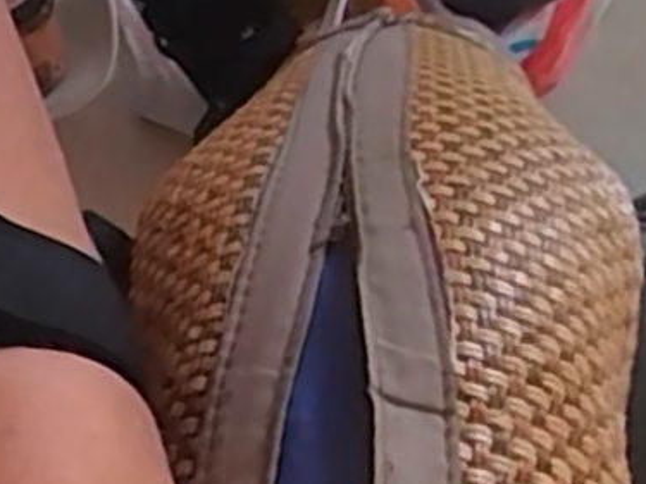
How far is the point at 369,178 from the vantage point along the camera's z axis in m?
0.282

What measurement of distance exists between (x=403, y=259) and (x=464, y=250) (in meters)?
0.014

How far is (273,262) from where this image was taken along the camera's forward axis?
10.53 inches

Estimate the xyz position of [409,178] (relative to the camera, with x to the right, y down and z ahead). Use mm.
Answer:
(21, -15, 281)

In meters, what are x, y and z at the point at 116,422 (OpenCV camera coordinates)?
(-0.038, 0.033, 0.214)

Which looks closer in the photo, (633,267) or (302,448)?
(302,448)

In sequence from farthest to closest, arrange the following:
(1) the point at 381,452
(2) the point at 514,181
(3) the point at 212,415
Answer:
(2) the point at 514,181 → (3) the point at 212,415 → (1) the point at 381,452

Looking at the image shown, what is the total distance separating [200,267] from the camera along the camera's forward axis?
0.277 meters

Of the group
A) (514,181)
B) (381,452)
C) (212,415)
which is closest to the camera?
(381,452)

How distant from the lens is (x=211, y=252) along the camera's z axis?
0.280m

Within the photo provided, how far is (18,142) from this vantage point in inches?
9.40

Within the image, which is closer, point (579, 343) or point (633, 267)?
point (579, 343)

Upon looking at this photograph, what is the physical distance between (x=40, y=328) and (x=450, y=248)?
9.9 cm

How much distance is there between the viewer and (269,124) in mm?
320

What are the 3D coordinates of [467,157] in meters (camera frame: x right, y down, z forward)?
(0.036, -0.021, 0.290)

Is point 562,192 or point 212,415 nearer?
point 212,415

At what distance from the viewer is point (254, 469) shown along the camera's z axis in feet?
0.793

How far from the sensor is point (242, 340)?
10.10 inches

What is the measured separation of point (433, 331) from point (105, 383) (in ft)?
0.233

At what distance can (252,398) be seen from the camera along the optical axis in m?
0.249

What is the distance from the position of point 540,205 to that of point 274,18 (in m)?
0.390

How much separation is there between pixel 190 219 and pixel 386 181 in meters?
0.051

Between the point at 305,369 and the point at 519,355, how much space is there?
0.148 ft
